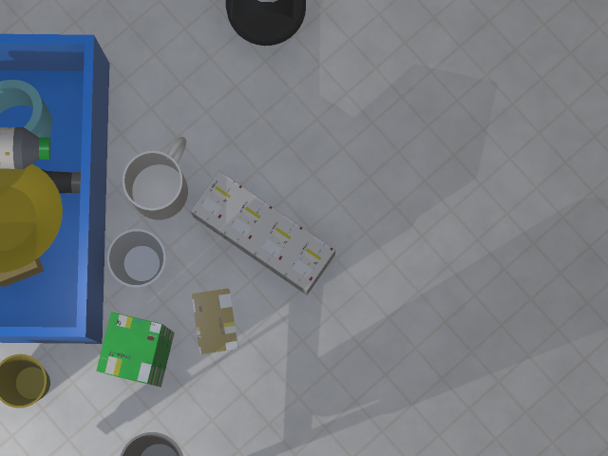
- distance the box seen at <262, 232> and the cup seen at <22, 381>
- about 0.40 m
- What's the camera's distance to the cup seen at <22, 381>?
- about 2.29 m
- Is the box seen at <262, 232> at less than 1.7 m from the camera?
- no
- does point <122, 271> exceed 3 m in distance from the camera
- no
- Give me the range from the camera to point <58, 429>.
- about 2.28 m
